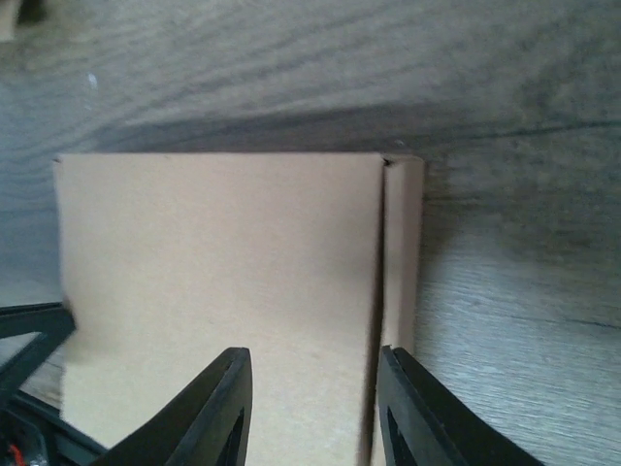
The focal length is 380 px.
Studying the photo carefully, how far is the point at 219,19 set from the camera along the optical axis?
17.6 centimetres

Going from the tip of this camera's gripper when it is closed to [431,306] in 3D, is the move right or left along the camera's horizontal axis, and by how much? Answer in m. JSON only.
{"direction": "right", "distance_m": 0.045}

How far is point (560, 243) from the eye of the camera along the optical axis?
0.12 meters

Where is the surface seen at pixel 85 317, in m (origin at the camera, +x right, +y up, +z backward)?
(-0.126, -0.048, -0.212)

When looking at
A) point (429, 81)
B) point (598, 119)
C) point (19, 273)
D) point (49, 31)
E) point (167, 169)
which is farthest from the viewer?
point (19, 273)

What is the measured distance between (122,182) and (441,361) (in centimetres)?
16.3

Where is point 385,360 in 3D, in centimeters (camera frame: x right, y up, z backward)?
(1.8, -3.0, -8.8)

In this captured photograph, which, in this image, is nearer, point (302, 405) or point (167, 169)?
point (302, 405)

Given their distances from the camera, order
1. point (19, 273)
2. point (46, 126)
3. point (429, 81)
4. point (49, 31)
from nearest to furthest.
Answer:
1. point (429, 81)
2. point (49, 31)
3. point (46, 126)
4. point (19, 273)

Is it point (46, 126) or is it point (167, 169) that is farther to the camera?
point (46, 126)

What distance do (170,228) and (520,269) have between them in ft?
0.46

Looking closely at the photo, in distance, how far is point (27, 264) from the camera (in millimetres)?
329

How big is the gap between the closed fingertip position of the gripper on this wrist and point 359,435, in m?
0.05

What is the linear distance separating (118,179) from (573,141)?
18.5 cm

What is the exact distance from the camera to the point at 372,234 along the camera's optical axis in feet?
0.39

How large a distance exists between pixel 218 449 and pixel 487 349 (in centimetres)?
10.6

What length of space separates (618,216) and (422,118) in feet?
0.22

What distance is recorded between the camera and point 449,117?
13.0 cm

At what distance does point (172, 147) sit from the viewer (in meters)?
0.21

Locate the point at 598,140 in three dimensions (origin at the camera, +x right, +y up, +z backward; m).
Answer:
(0.085, 0.027, -0.110)

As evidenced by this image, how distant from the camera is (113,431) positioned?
0.685 feet

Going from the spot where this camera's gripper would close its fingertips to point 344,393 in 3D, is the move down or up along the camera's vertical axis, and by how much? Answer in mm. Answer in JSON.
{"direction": "down", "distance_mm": 20}

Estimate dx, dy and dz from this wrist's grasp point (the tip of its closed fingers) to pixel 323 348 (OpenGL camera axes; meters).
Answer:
(0.004, -0.005, -0.036)

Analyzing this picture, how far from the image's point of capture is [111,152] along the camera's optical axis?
0.779 ft

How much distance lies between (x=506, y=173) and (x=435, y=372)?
80 millimetres

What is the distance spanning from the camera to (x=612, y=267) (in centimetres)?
11.3
